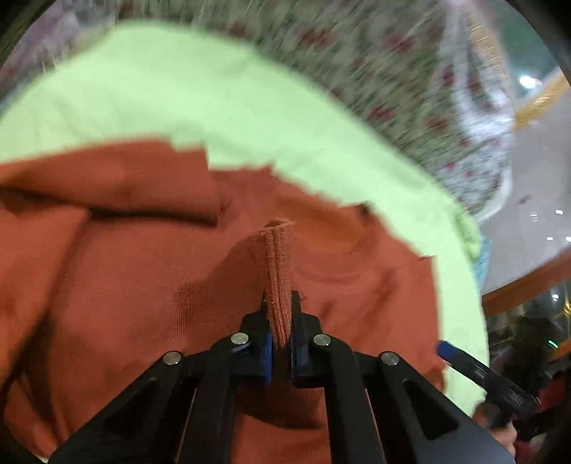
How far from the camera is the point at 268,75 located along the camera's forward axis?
0.213 metres

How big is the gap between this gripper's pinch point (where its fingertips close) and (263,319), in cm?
4.1

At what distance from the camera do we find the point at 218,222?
0.514 ft

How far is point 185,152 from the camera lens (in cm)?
13.4

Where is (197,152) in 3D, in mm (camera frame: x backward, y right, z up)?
(-139, -59, 62)

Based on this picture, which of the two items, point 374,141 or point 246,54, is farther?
point 374,141

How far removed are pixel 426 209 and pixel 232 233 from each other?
0.419 m

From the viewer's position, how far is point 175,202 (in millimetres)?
127

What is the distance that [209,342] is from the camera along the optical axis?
0.425 feet

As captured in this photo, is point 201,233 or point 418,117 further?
point 418,117

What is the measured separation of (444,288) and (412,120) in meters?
0.337

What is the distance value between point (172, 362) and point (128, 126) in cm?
17.9

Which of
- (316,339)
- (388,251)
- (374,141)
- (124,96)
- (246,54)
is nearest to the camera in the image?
(316,339)

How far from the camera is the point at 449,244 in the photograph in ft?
1.486

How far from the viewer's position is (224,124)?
0.182 m

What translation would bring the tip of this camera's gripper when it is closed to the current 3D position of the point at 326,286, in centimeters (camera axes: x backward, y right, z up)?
(-7.0, 4.4, -0.8)

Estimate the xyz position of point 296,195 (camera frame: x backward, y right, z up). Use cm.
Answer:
(-20.7, 1.5, 4.4)

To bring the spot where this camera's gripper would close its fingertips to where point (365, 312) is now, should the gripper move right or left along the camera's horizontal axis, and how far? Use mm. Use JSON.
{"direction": "right", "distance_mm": 94}

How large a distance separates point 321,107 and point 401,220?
21.8 centimetres

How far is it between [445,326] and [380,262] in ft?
0.859

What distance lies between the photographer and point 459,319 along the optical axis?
398mm

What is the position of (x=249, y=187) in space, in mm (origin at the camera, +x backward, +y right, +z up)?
(-176, -25, 43)

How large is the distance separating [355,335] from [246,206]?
16.4 centimetres

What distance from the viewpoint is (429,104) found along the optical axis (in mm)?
249

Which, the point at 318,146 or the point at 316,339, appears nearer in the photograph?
the point at 316,339

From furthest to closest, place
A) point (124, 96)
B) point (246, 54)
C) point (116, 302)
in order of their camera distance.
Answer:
point (246, 54)
point (124, 96)
point (116, 302)

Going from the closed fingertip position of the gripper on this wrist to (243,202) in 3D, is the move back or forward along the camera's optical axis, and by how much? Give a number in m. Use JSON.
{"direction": "forward", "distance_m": 0.041}
